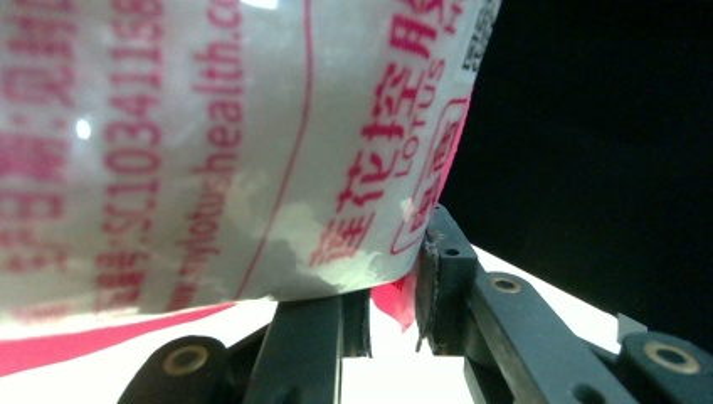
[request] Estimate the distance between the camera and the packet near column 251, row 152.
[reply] 4.9 cm
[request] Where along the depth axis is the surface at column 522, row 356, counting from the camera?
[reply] 5.6 cm
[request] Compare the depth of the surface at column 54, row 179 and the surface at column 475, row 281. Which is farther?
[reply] The surface at column 475, row 281
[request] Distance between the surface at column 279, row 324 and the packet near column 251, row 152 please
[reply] 3.0 cm
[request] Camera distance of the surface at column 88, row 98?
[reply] 4.1 cm
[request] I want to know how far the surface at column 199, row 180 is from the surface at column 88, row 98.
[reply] 1.5 cm
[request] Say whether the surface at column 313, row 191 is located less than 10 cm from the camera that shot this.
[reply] Yes
